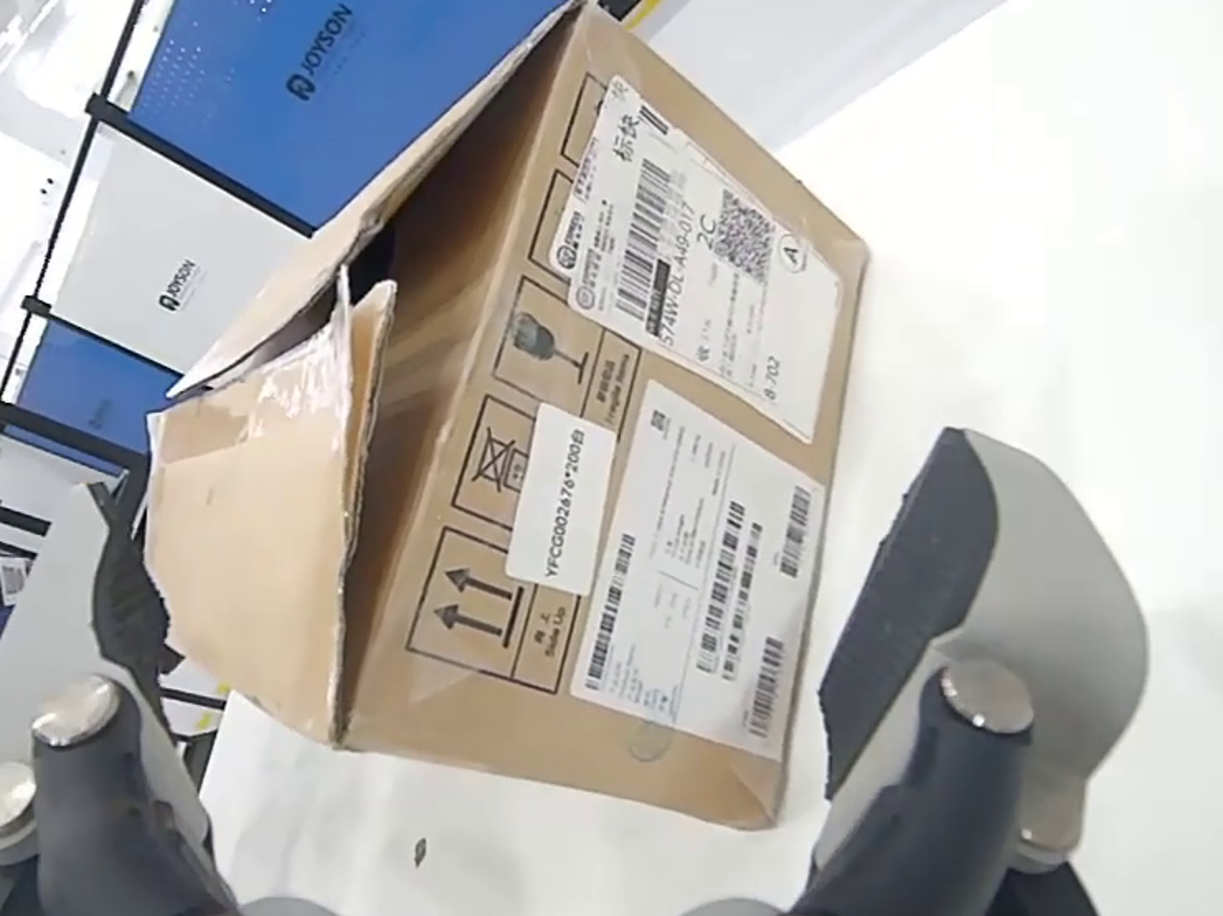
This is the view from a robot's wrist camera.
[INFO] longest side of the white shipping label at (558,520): 5 cm.
